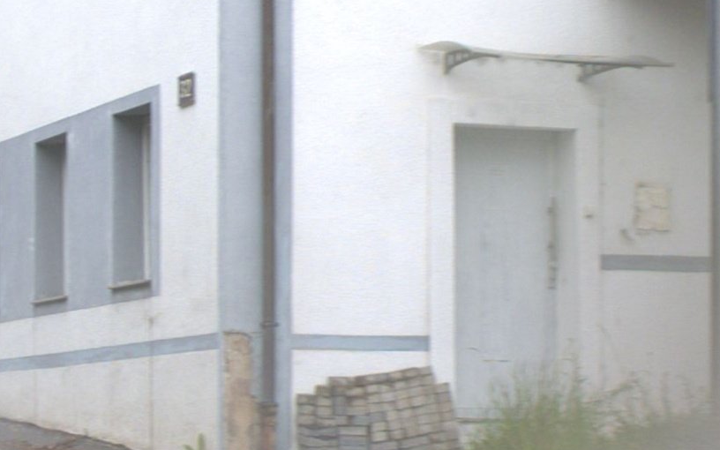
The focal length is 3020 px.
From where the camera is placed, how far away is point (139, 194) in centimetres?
2134

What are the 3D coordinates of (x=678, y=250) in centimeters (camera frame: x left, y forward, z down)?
(-213, 2028, 17)

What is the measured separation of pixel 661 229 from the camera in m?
20.2

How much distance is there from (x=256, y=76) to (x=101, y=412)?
364 centimetres

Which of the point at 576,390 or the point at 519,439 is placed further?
the point at 576,390

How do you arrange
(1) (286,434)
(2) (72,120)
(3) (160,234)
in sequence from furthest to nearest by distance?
(2) (72,120) > (3) (160,234) > (1) (286,434)

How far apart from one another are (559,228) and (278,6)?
2507 millimetres

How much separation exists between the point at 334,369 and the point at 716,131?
3.20m

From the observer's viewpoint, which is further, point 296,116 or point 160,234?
point 160,234

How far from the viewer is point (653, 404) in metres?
20.1

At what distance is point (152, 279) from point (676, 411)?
12.6 feet

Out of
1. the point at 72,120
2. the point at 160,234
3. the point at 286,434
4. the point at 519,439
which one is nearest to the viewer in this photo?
the point at 519,439

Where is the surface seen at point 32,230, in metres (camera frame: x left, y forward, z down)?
(2.59, 23.80, 0.04)

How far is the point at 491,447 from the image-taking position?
19616 mm

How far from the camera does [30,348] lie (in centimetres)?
2371

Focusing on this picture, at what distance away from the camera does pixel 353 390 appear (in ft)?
63.5

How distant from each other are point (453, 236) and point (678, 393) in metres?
1.91

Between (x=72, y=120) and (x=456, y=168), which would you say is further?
(x=72, y=120)

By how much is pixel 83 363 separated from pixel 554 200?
4106mm

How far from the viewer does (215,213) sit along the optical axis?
19631 mm

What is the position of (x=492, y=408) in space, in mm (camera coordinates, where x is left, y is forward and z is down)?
(-880, 20032, 1203)

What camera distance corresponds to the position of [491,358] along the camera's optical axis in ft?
65.8

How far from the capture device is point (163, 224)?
21.3 metres
